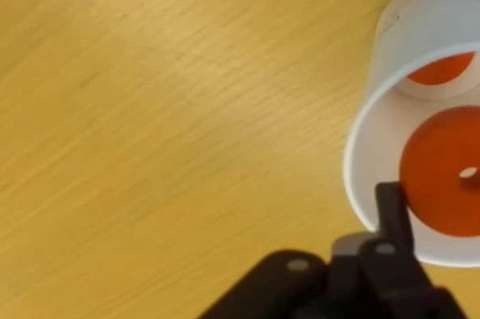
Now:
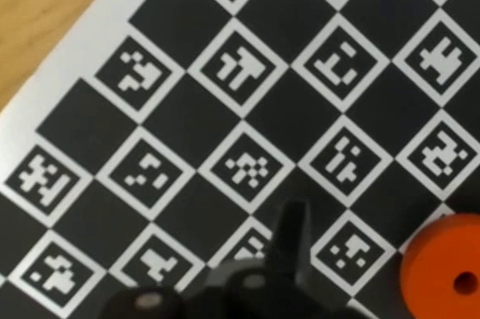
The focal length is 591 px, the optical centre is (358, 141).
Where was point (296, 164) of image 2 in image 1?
out of view
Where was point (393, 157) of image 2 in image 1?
out of view
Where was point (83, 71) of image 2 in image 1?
out of view
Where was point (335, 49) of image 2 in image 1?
out of view
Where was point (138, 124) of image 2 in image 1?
out of view
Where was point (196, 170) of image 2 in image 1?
out of view
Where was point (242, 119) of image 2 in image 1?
out of view
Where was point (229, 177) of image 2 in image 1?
out of view
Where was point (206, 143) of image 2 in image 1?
out of view
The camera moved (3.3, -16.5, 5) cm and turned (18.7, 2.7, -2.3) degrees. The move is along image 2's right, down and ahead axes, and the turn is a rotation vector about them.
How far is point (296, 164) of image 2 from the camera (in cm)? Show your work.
Match in image 1: out of view, so can't triangulate
Depth ≈ 16.9 cm
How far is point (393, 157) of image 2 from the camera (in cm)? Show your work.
Match in image 1: out of view, so can't triangulate
Depth ≈ 17.0 cm
